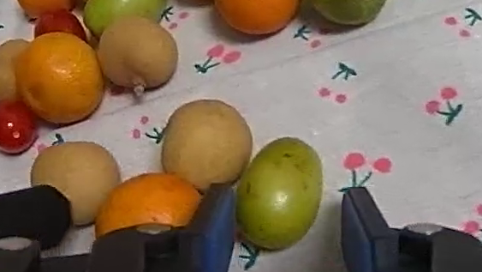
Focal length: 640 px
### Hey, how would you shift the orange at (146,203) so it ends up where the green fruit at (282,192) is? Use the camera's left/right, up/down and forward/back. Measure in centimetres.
right by 3.6; up by 0.3; forward by 0.1

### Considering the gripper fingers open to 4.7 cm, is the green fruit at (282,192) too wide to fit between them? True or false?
false

